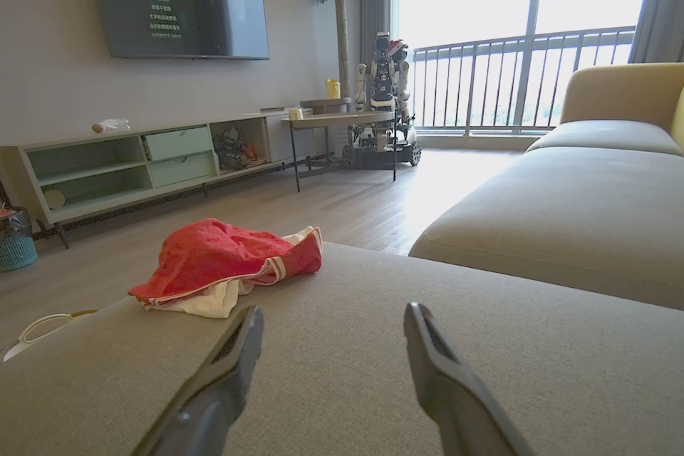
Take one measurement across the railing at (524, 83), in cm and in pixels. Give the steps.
Physical size ≈ 79.4 cm
Edge pixels: (519, 36), (529, 129)
Size in the image = √((529 - 519)² + (129 - 36)²) = 94 px
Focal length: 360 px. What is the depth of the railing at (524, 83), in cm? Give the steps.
Distance from the camera = focal length · physical size / size in the image = 360 · 79.4 / 94 = 304.1 cm
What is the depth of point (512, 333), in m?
0.306
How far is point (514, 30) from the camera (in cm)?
298.0
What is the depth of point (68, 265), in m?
1.591
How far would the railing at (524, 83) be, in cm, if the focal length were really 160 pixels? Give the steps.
Distance from the camera = focal length · physical size / size in the image = 160 · 79.4 / 94 = 135.1 cm
